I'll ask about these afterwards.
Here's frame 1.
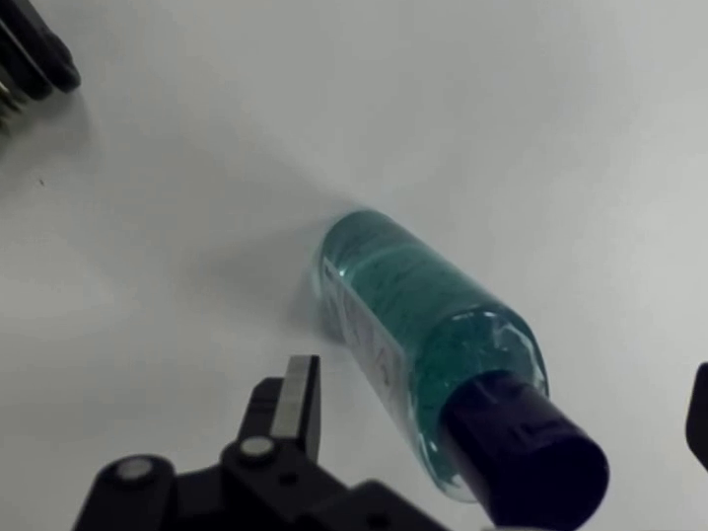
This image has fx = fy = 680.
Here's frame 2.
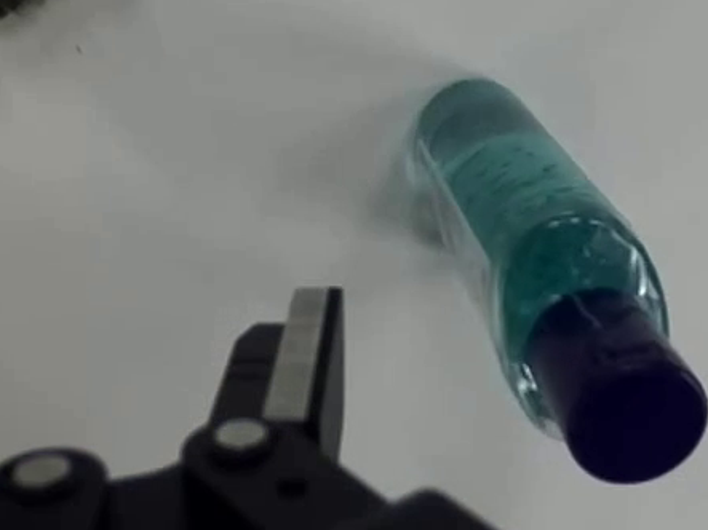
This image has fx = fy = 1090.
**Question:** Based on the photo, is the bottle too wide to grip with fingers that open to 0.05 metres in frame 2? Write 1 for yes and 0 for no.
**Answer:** 0

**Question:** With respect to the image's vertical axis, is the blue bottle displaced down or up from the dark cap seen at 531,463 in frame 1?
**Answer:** up

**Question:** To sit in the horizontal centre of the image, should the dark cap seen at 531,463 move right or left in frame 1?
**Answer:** left

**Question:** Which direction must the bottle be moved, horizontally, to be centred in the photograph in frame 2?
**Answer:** left

